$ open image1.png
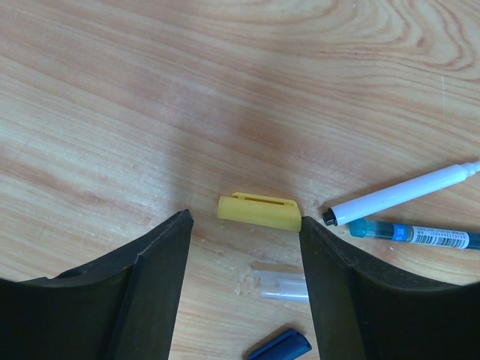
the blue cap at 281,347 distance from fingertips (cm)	8
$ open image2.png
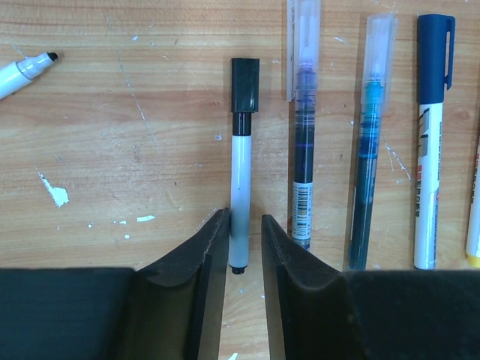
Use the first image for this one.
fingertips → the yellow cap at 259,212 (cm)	1
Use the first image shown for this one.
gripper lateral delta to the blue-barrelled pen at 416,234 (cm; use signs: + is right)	9
